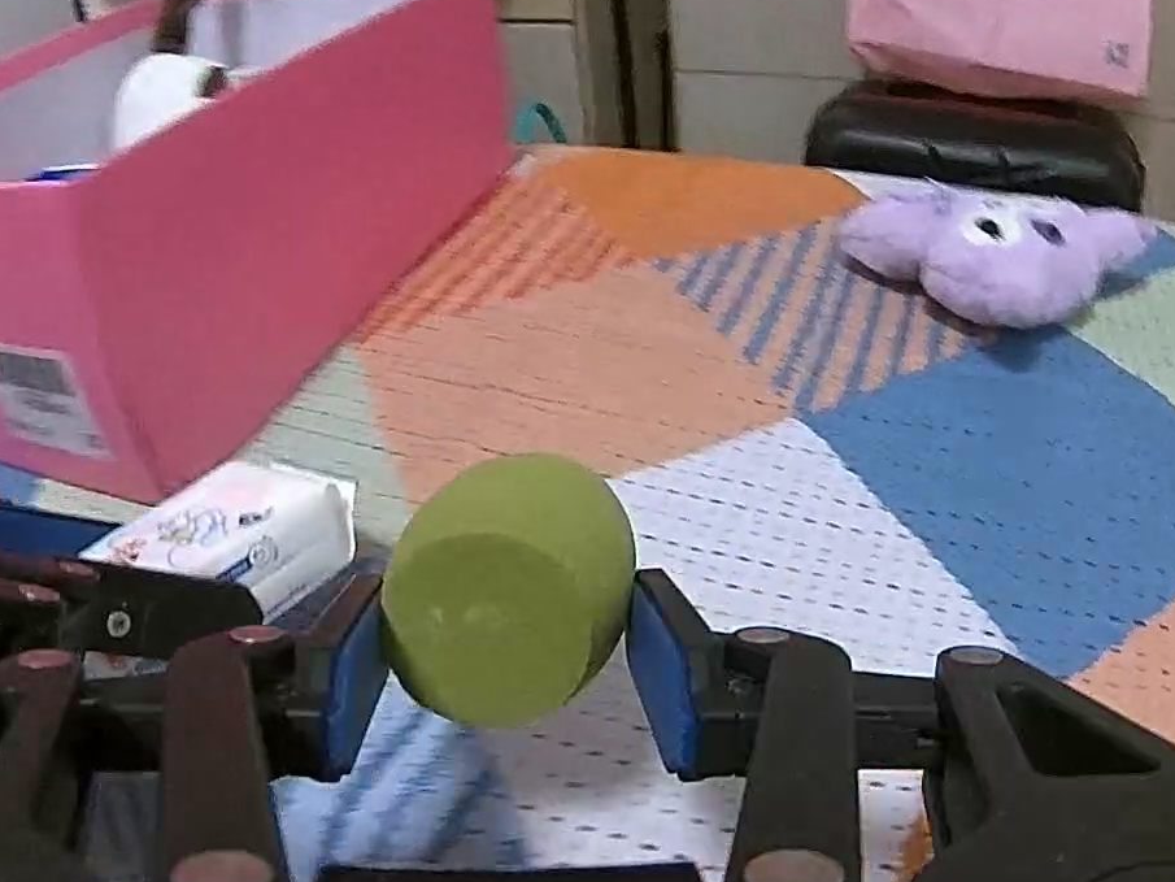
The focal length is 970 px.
Suppose the robot is aiming for the green egg-shaped sponge at [505, 592] but is positioned above the purple plush toy at [988, 259] by mistake. To fix this, should it move left or right?
left
If the photo were flipped upside down, which of the green egg-shaped sponge at [505, 592] or the purple plush toy at [988, 259] would end up nearer the top edge?
the green egg-shaped sponge
If the gripper drifted off the green egg-shaped sponge at [505, 592] and ended up over the purple plush toy at [988, 259], which way did it drift, left or right?
right
